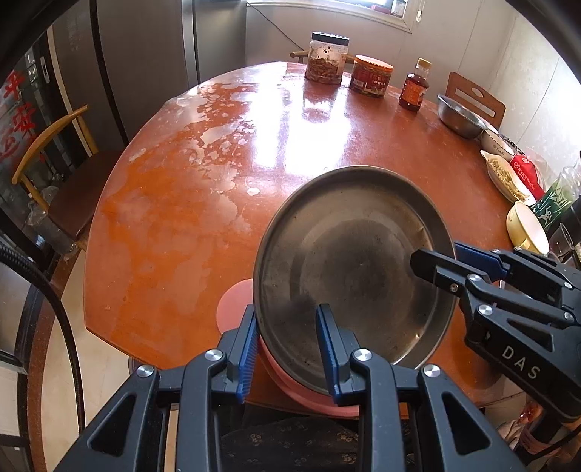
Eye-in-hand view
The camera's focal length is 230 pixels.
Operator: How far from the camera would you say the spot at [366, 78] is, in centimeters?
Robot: 44.8 centimeters
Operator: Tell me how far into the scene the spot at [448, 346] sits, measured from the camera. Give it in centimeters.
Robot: 16.8 centimeters
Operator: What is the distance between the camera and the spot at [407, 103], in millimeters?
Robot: 469 millimeters
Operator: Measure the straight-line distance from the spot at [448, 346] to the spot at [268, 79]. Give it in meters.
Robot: 0.623 meters
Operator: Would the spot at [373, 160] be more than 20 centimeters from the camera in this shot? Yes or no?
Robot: Yes
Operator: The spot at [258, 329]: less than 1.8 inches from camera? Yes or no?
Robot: No
